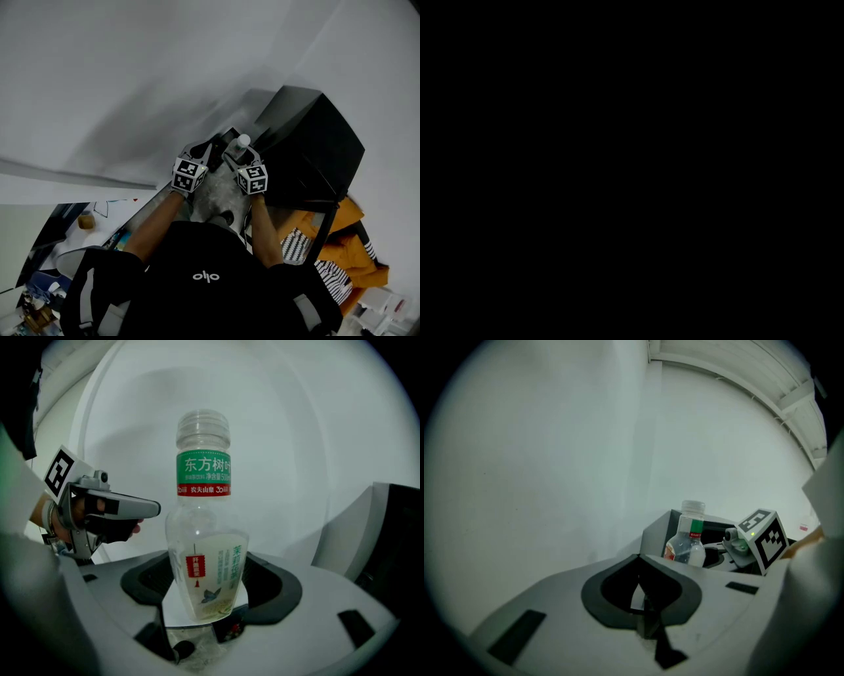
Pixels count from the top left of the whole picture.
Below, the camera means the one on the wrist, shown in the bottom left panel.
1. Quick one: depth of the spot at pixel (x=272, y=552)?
around 16.6 in
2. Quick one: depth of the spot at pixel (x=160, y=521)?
around 11.8 in
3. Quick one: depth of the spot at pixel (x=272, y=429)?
around 12.5 in
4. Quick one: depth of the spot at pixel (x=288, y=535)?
around 16.6 in
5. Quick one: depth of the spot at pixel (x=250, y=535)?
around 15.0 in
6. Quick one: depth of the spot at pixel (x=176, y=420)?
around 9.9 in
